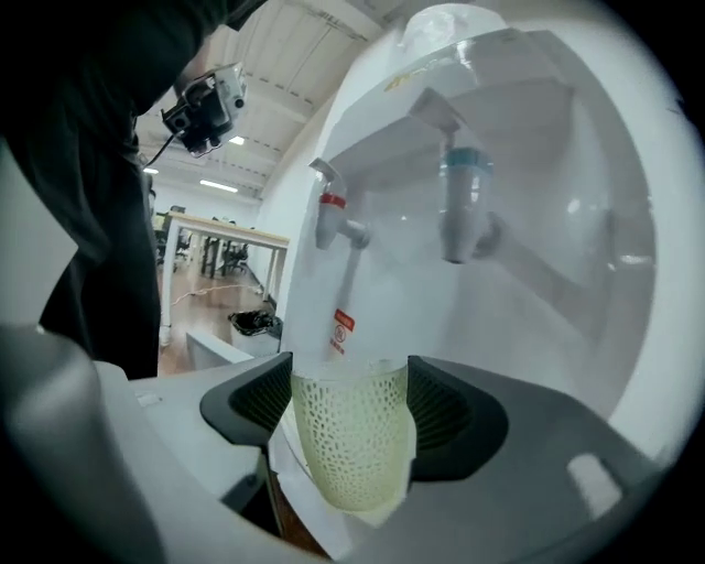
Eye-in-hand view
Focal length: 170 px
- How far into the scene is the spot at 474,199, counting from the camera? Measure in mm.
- Approximately 53 mm
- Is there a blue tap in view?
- Yes
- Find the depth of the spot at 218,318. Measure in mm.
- Approximately 1344 mm
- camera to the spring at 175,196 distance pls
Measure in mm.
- Not in view
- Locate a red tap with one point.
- 332,215
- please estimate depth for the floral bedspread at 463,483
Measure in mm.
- Can't see any floral bedspread
